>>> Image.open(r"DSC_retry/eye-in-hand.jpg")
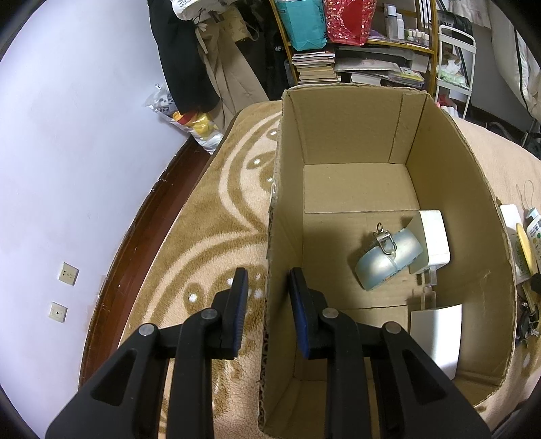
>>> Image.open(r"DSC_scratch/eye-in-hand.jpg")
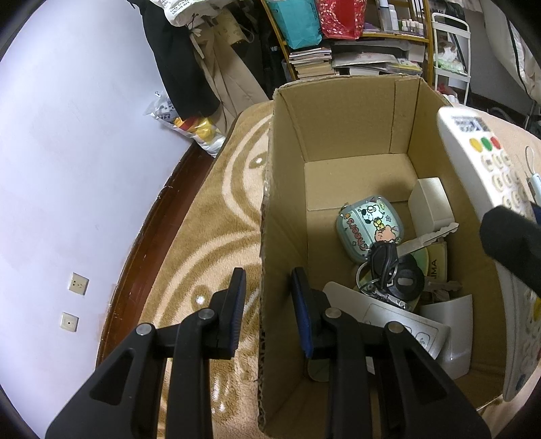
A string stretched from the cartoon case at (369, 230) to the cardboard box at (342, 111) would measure one hundred eighteen millimetres.
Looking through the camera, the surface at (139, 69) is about six hundred sixty-five millimetres away.
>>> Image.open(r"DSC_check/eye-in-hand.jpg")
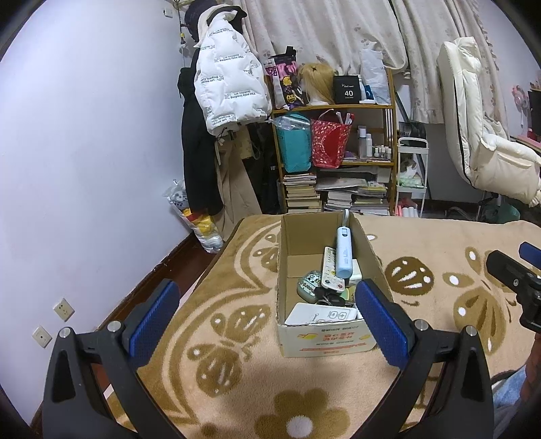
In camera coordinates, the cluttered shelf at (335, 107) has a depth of nine hundred forty-four millimetres.
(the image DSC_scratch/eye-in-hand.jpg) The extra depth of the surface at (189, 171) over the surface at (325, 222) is nine hundred fourteen millimetres.
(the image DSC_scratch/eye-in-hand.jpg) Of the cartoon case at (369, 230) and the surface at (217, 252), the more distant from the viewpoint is the surface at (217, 252).
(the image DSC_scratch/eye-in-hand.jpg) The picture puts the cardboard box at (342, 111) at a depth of one hundred seventy-eight millimetres.
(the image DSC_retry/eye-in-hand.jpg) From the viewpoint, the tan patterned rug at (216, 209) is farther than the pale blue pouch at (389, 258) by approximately one hundred fifty-nine millimetres.
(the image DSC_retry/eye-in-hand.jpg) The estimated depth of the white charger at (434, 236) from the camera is one hundred thirty-one millimetres.
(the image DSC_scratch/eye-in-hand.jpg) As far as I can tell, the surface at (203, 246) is two hundred seventy-four millimetres from the camera.
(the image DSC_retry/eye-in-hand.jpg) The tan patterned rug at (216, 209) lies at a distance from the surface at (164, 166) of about nine hundred eight millimetres.
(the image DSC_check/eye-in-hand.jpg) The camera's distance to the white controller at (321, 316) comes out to two hundred eighty millimetres.
